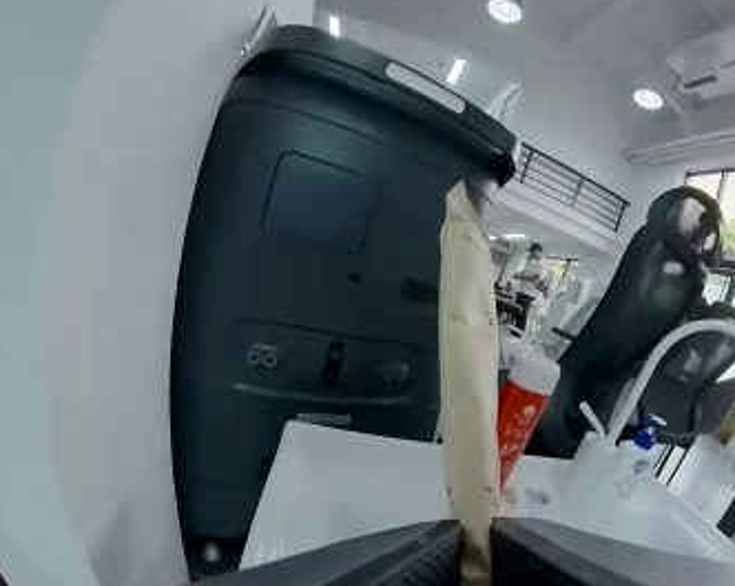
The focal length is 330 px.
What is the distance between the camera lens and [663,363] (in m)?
0.82

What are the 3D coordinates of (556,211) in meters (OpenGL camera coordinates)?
(3.421, 1.686, -5.630)

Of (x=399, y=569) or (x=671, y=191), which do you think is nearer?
(x=399, y=569)

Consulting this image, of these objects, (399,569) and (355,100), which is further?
(355,100)

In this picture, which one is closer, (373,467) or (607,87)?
(373,467)

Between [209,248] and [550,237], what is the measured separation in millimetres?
6477

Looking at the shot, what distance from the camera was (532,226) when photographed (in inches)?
227.23

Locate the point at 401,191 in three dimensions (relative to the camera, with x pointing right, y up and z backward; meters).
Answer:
(0.051, 0.168, -0.556)

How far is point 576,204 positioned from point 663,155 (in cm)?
195.7

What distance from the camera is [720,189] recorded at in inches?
143.29

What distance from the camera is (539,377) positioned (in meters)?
0.34

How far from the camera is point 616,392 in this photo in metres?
0.67

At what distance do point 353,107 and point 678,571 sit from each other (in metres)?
0.59

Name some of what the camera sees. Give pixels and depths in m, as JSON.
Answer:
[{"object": "tube", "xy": [525, 410], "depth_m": 0.337}]

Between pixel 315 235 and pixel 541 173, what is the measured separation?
635.3 centimetres

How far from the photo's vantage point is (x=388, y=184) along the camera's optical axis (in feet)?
1.79

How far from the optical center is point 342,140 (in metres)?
0.52

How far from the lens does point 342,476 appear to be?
14.55 inches
